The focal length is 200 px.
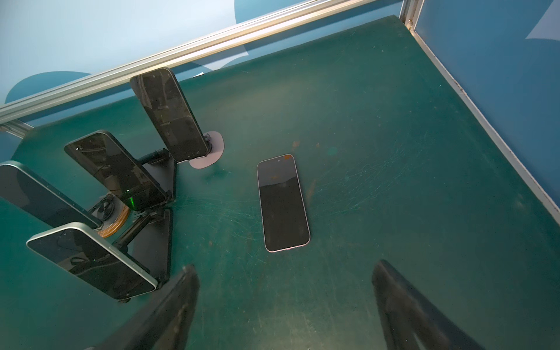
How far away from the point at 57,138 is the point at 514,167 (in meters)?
1.02

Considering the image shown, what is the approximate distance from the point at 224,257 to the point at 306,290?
133 millimetres

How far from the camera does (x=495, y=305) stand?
22.0 centimetres

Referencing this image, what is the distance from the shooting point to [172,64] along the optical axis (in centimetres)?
48.3

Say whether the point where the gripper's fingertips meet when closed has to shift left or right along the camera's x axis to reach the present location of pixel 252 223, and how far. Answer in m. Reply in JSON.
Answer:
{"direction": "left", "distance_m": 0.047}

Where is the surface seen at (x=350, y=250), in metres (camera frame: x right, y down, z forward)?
(0.097, 0.118, 0.276)

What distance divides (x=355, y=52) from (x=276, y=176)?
0.33 m

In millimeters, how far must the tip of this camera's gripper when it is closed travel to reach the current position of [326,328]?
216

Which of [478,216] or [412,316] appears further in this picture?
[478,216]

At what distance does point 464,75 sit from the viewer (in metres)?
0.35

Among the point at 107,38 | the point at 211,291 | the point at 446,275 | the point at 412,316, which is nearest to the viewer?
the point at 412,316

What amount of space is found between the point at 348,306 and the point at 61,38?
781 millimetres

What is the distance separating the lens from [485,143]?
29.9 cm

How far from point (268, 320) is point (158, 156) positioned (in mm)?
355

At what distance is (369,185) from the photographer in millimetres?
310

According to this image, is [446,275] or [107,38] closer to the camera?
[446,275]

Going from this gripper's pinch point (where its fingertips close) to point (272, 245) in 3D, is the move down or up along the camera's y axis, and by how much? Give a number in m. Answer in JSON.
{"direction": "down", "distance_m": 0.068}

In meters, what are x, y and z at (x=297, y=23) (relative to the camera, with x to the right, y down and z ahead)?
(0.036, -0.287, 0.436)

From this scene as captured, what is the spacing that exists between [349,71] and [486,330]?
0.42 m

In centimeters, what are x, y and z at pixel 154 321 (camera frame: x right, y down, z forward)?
(-4.4, 5.2, 6.7)

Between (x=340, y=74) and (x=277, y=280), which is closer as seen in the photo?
(x=277, y=280)

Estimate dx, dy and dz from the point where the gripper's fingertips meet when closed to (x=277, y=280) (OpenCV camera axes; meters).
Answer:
(-0.005, 0.109, 0.186)

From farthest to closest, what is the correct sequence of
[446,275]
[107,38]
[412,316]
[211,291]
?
[107,38] > [211,291] > [446,275] > [412,316]

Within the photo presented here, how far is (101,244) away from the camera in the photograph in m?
0.23

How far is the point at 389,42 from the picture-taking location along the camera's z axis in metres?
0.44

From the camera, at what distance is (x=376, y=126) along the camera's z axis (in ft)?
1.16

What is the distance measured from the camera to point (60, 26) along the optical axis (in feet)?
1.45
